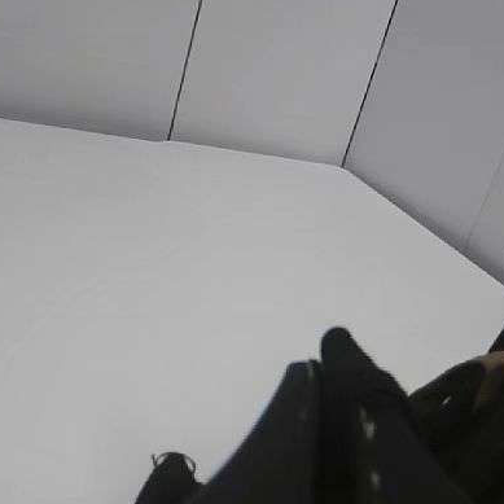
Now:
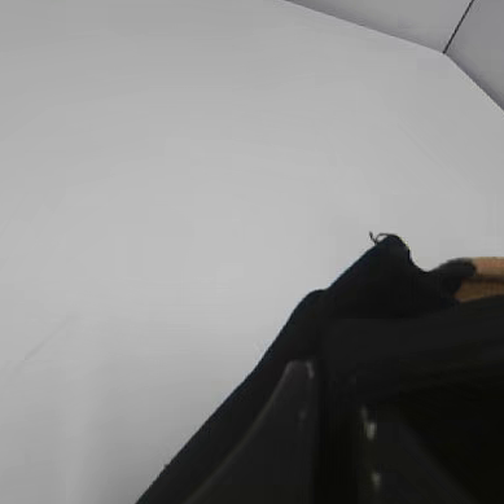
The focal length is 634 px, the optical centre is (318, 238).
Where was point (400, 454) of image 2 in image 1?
on the gripper
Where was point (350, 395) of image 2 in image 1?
on the gripper
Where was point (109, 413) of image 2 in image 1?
out of view
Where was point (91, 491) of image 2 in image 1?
out of view
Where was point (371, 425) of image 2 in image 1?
on the gripper
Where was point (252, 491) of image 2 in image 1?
on the gripper
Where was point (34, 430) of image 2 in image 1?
out of view
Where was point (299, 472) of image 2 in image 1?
on the gripper
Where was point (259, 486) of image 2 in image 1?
on the gripper
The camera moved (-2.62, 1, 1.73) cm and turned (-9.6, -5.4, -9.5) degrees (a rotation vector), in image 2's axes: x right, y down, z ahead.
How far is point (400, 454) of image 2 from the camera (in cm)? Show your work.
Same point in image 1: it moves with the camera, so can't triangulate
Depth ≈ 8.5 cm
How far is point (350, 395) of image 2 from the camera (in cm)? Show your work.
Same point in image 1: it moves with the camera, so can't triangulate
Depth ≈ 9.9 cm
